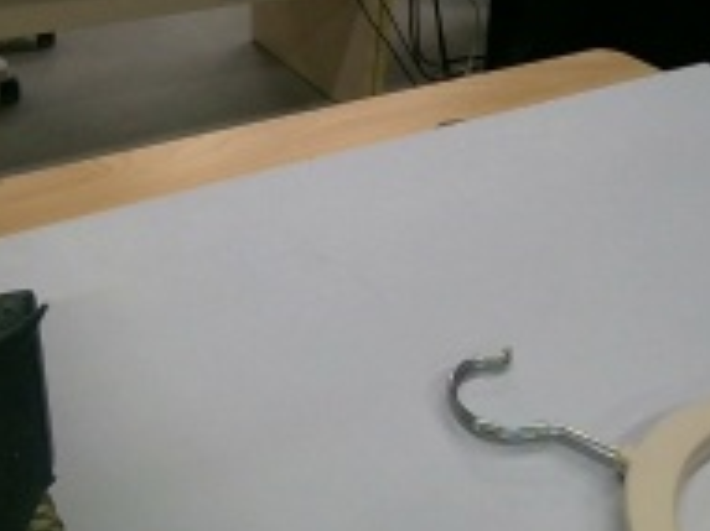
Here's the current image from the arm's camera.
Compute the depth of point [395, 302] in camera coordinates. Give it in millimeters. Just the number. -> 407
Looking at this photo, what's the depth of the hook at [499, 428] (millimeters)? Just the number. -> 339
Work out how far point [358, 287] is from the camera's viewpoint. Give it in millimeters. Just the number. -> 414
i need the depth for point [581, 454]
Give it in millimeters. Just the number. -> 335
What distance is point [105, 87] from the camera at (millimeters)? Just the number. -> 1943
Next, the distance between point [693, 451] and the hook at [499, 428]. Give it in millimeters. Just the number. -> 81
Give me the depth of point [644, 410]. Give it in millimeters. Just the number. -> 358
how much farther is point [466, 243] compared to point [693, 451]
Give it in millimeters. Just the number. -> 116
